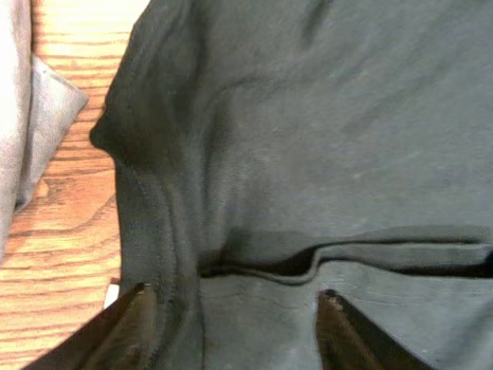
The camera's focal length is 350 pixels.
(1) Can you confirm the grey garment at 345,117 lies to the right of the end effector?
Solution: yes
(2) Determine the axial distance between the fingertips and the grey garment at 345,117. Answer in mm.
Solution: approx. 86 mm
